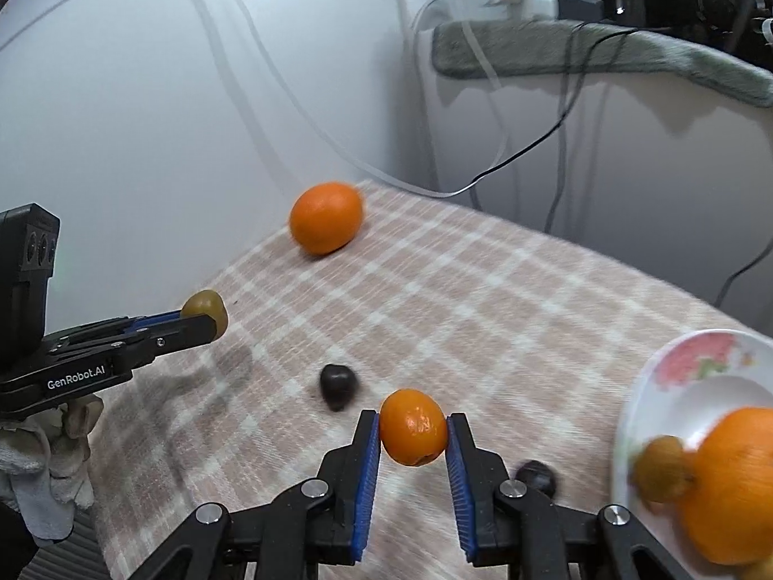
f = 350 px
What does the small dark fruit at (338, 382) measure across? 0.9 inches
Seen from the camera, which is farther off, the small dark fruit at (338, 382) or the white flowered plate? The small dark fruit
